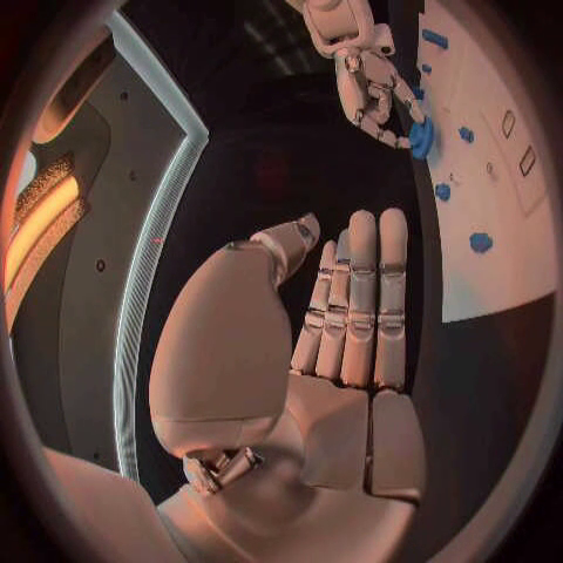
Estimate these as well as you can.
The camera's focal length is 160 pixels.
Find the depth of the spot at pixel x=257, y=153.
101.4 cm
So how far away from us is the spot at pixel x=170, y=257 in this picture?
110.6 cm
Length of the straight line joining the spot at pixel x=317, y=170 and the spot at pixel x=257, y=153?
50.9 cm
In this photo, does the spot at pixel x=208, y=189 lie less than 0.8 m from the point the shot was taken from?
No
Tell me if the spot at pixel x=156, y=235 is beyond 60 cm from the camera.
Yes
